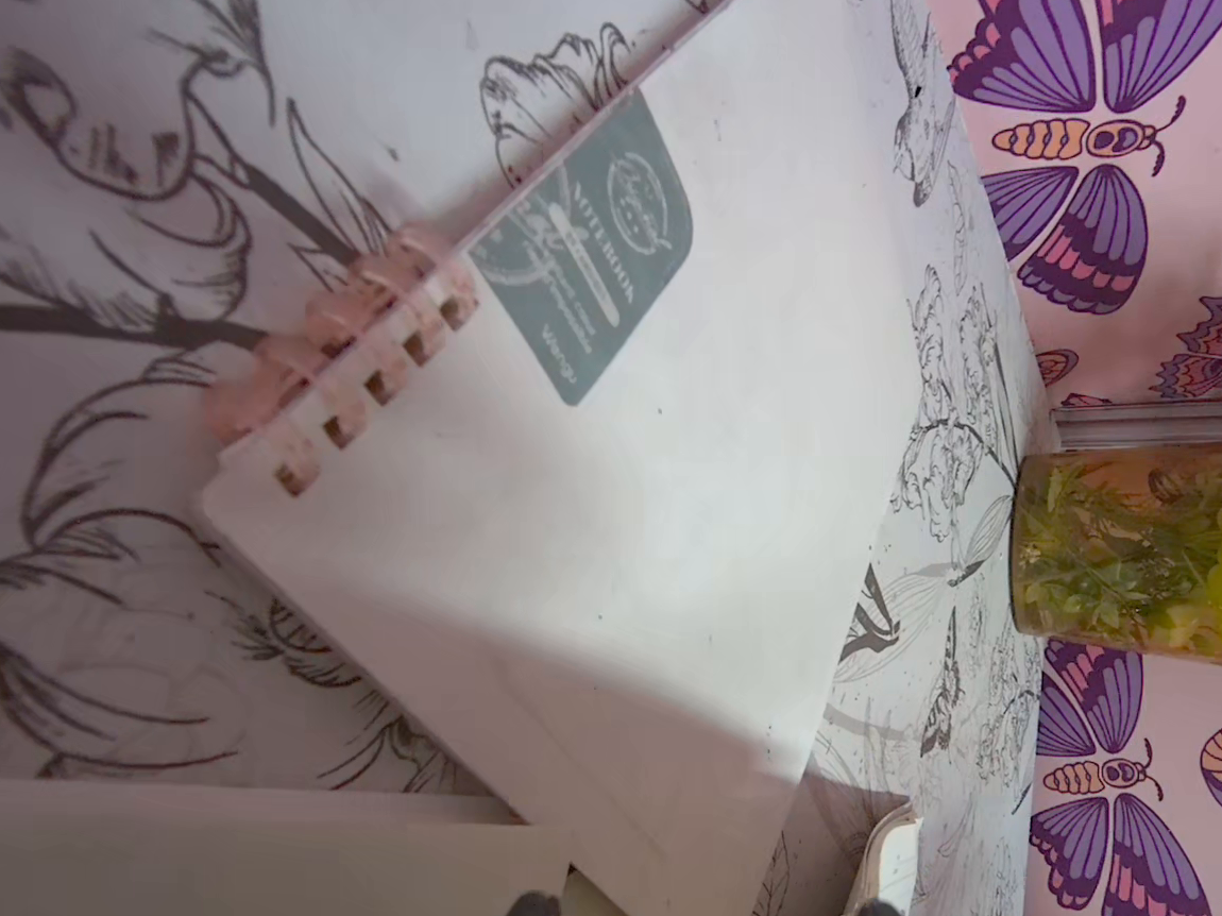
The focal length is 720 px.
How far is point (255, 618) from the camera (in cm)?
10.4
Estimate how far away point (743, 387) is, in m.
0.197
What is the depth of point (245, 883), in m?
0.103
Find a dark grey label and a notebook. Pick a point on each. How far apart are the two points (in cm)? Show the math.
Dark grey label: pixel (580, 259), depth ≈ 14.4 cm
Notebook: pixel (559, 489), depth ≈ 14.1 cm
Gap in the image plane ≈ 4.4 cm
Depth gap = 14.4 − 14.1 = 0.3 cm
Straight-line distance = √(gap in the image plane² + depth gap²) = √(4.4² + 0.3²) = 4.4 cm
